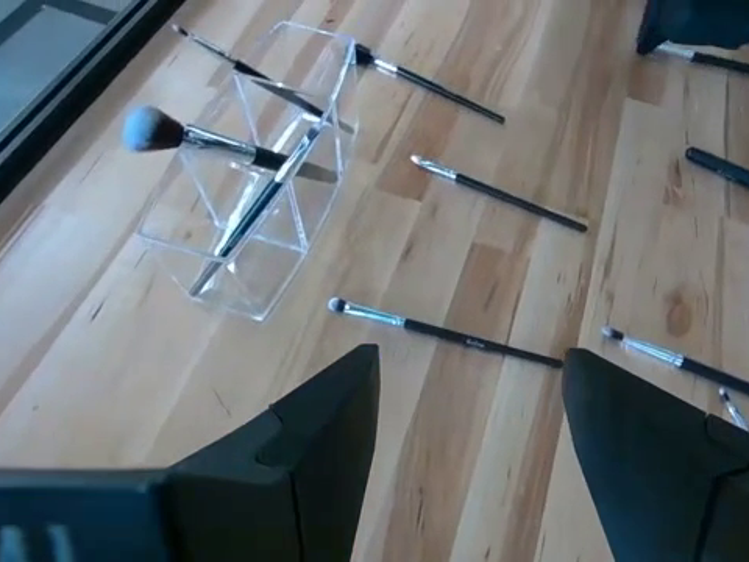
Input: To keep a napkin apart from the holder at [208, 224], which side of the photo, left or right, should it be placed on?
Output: Right
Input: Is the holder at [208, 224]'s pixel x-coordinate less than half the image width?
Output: Yes
